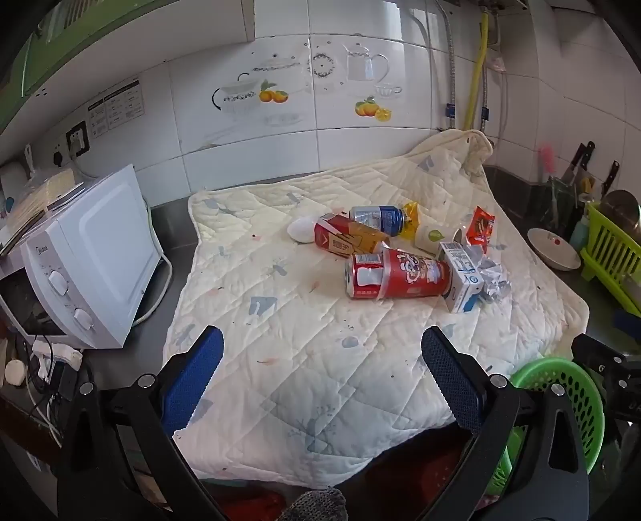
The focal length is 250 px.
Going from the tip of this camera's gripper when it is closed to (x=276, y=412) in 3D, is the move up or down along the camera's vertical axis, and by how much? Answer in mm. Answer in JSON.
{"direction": "down", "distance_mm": 144}

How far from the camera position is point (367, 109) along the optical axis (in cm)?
52.3

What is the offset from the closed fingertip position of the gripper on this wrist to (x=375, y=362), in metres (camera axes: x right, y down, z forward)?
(0.068, 0.098, 0.165)

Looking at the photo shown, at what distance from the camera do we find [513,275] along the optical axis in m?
0.39

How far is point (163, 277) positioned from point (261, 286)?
9.95 inches

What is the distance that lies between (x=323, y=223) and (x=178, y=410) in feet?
1.41

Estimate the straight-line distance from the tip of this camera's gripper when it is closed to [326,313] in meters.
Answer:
0.24

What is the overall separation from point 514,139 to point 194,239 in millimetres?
1033

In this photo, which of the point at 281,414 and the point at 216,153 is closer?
the point at 281,414

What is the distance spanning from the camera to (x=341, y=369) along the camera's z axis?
0.954ft

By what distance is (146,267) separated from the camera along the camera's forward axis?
1.412 feet

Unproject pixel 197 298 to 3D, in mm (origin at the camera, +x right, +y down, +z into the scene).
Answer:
(-228, 72, 405)

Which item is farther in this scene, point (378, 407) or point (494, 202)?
point (494, 202)

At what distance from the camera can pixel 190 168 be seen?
19.72 inches

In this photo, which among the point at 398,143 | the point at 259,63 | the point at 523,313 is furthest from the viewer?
the point at 398,143

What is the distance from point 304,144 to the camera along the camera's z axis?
544 millimetres

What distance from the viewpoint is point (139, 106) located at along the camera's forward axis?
1.216 feet

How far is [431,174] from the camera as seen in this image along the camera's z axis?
53.8 cm

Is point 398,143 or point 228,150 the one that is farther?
point 398,143

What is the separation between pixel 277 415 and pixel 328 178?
0.50m

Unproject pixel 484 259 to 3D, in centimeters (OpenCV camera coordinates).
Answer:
(28.4, 0.0, 36.7)

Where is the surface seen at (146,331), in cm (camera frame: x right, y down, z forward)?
(-32.1, 13.2, 35.4)

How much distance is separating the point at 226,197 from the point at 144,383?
531 mm

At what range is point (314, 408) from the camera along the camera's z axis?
0.25 metres

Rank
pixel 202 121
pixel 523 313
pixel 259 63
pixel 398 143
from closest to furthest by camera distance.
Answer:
pixel 523 313 → pixel 259 63 → pixel 202 121 → pixel 398 143

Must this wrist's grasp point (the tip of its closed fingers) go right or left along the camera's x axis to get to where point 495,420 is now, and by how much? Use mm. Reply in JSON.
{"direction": "right", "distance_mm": 48}

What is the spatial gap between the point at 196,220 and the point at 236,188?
12.9 centimetres
